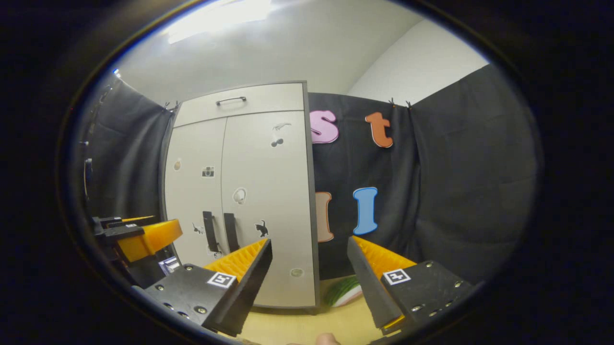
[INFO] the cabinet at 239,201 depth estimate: 15.5 inches
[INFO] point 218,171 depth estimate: 16.0 inches
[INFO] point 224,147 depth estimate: 16.3 inches
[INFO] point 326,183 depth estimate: 30.4 inches
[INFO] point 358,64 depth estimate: 50.9 inches
